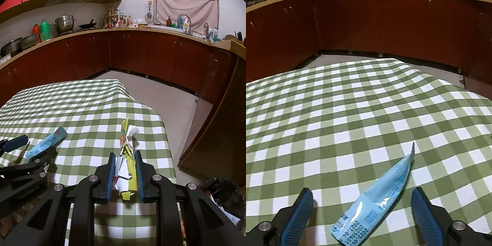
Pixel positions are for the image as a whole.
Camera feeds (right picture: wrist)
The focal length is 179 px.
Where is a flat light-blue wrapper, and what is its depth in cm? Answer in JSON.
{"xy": [377, 202], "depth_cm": 11.5}
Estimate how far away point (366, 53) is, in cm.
162.5
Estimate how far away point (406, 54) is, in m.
1.429
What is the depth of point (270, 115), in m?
0.224
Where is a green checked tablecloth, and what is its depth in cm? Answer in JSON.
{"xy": [293, 139], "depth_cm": 17.3}
